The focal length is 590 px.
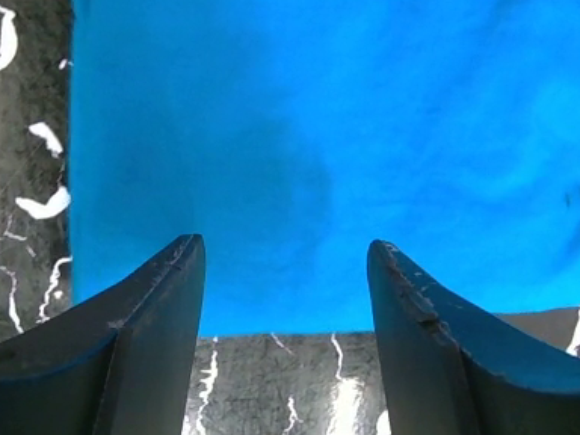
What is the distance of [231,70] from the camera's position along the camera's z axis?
163 mm

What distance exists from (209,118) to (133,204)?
3.4 centimetres

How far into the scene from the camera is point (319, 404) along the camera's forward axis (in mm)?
245

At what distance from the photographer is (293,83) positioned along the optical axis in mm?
170

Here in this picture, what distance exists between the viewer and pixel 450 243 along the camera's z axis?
0.690ft

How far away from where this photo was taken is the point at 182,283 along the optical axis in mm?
120

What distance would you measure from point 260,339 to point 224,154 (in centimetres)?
8.1

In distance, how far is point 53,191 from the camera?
174 mm

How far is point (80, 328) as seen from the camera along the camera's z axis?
0.09 meters

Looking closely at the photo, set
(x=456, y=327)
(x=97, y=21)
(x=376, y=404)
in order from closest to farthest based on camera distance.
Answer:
(x=456, y=327) → (x=97, y=21) → (x=376, y=404)

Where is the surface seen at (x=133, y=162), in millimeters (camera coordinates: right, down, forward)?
(-44, -16, 166)

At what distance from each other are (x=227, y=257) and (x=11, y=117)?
0.07 meters

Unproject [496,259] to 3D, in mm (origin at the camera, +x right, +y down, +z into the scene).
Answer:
(77, 15, 220)

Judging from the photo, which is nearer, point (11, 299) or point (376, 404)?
point (11, 299)

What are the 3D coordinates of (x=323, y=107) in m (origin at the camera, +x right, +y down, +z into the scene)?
(0.010, -0.033, 0.175)

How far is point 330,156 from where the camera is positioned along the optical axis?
0.18 metres

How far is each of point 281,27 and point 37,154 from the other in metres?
0.08

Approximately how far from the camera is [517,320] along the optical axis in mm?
266

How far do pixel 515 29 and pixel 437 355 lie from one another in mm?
138

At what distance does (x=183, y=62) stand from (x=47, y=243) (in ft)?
0.23

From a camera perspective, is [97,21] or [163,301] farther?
[97,21]

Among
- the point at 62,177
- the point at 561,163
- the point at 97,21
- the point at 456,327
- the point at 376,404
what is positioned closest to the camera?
the point at 456,327

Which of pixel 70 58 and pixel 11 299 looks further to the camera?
pixel 11 299
